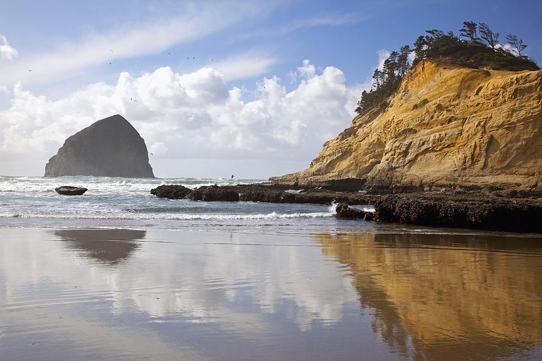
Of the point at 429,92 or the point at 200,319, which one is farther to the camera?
the point at 429,92

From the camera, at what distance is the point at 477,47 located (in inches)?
1736

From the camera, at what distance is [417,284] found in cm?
543

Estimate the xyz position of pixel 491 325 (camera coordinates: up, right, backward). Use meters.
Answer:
(-1.27, 1.92, -3.76)

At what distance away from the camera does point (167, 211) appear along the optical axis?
21.0m

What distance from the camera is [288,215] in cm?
1936

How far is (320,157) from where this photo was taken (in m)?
48.2

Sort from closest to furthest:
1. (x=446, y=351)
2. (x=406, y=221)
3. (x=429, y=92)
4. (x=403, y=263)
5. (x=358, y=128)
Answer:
(x=446, y=351), (x=403, y=263), (x=406, y=221), (x=429, y=92), (x=358, y=128)

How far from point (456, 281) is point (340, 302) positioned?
6.94 ft

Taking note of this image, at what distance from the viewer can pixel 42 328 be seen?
11.7 ft

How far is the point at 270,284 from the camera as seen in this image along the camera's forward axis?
528 cm

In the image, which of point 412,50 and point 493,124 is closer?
point 493,124

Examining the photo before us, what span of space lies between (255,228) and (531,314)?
10347mm

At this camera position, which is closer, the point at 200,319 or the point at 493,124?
the point at 200,319

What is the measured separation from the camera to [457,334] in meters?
3.52

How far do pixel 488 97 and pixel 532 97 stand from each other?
3199 millimetres

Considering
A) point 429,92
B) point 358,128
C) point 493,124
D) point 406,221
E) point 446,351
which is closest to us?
point 446,351

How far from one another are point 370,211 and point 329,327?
48.5 ft

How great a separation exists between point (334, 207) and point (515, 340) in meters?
19.3

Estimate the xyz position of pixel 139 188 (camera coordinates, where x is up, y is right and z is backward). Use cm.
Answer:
(-83, -1349, -4419)

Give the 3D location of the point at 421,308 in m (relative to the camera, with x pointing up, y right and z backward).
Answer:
(-1.27, 1.49, -4.29)

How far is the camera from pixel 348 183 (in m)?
37.5

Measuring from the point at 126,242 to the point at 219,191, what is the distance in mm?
19607
